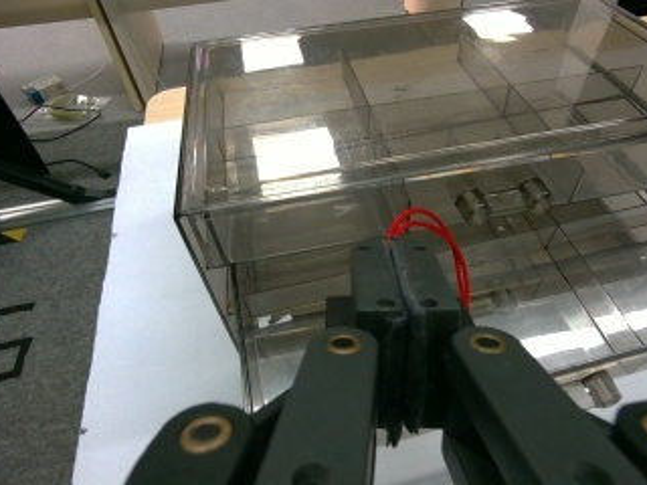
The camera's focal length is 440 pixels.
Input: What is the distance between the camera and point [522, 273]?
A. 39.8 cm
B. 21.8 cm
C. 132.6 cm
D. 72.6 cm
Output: B
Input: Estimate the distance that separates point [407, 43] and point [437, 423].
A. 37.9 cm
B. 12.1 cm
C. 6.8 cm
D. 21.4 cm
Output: D
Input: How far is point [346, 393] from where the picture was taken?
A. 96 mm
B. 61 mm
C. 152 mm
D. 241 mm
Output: B
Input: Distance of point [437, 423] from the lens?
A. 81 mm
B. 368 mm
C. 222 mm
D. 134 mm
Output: A
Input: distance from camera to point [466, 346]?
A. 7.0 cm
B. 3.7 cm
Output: A
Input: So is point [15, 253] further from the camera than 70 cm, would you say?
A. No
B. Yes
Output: B
